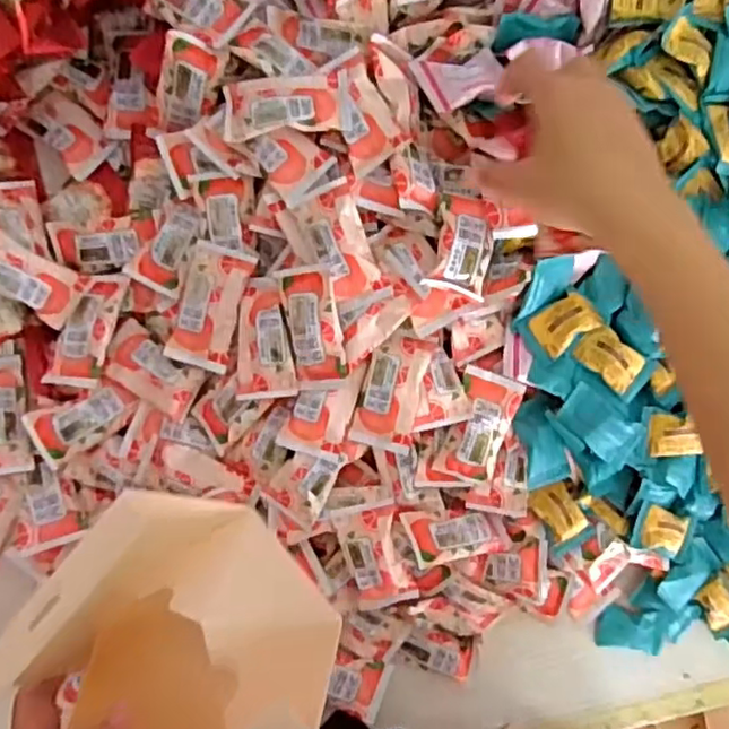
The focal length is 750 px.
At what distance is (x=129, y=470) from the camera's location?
49.6cm

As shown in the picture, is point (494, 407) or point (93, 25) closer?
point (494, 407)

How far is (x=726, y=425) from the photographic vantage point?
0.319 metres

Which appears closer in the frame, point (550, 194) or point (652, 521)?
point (550, 194)

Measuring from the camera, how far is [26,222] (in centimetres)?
50.4

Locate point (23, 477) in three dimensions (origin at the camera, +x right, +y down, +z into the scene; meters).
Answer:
(-0.213, 0.071, 0.507)

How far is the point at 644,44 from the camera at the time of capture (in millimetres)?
446

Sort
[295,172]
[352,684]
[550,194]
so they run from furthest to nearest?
[352,684] > [295,172] > [550,194]

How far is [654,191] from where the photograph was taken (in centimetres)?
33.5

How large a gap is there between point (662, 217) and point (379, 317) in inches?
7.11

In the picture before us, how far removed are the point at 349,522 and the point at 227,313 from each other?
15.1 centimetres

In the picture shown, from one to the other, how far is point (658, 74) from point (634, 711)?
1.437 feet

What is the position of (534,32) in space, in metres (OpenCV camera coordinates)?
(0.108, -0.209, 0.455)

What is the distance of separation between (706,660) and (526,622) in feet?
0.456

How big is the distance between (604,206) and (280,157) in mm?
202

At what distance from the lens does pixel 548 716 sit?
1.708 feet

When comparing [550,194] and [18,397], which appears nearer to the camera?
[550,194]

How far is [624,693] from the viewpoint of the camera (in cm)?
52.3

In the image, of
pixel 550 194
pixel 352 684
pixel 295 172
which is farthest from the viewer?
pixel 352 684

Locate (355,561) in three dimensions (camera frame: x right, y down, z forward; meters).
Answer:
(-0.003, 0.123, 0.475)

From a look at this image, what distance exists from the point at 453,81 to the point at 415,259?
0.358 feet

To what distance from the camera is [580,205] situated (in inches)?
13.72

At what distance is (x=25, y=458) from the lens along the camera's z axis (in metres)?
0.508
